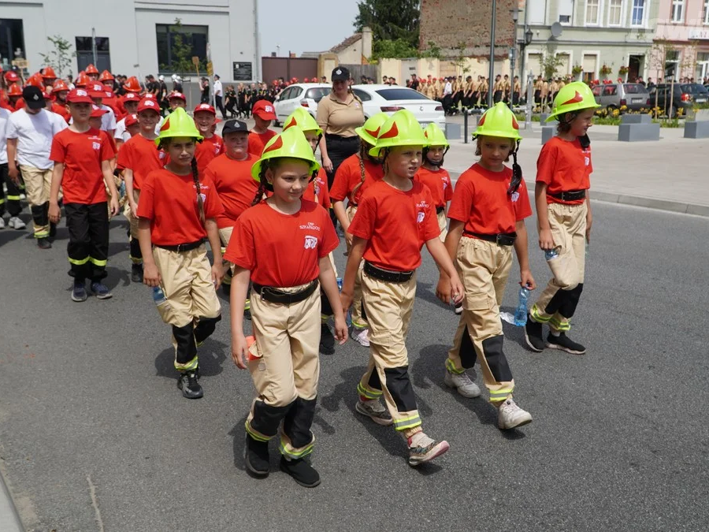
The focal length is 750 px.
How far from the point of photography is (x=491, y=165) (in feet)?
14.9

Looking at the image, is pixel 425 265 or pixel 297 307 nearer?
pixel 297 307

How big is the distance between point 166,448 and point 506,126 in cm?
269

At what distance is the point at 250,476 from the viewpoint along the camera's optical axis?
3953 millimetres

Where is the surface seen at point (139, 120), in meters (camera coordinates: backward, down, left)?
(-7.34, -1.41, 2.10)

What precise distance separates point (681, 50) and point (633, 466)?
54.2 meters

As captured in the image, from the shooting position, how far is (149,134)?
23.6 ft

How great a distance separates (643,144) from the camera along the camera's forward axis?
68.6 ft

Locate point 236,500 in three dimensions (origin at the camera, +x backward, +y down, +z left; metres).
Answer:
(-3.71, 1.16, 0.58)

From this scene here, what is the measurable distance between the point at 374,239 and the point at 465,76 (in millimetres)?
42688

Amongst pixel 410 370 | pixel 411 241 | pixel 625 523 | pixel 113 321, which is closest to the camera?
pixel 625 523

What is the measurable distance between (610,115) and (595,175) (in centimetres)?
1718

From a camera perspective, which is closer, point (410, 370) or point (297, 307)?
point (297, 307)

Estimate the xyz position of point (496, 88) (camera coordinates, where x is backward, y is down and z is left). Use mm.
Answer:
(-36523, -8691, -6973)

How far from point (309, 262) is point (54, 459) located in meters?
1.83

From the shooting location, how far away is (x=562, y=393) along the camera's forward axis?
16.1 ft

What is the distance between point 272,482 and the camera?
12.8ft

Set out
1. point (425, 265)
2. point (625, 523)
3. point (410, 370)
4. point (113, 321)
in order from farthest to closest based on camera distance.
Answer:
point (425, 265) → point (113, 321) → point (410, 370) → point (625, 523)

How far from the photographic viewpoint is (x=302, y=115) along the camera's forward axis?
19.9 ft

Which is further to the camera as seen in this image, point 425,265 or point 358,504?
point 425,265

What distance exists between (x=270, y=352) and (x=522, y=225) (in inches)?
78.1

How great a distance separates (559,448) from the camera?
164 inches

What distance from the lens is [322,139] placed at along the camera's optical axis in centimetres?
839
